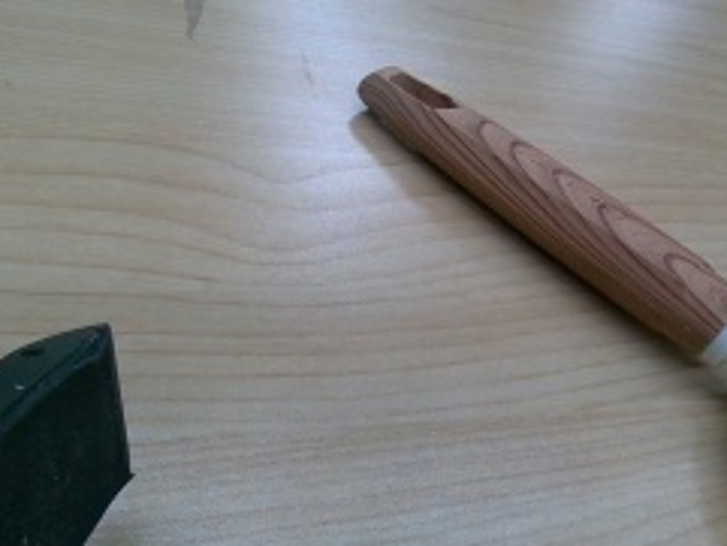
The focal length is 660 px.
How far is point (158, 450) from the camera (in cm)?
11.7
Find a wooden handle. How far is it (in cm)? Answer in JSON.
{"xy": [556, 209], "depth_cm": 16.2}
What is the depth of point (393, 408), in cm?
13.3
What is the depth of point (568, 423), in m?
0.140
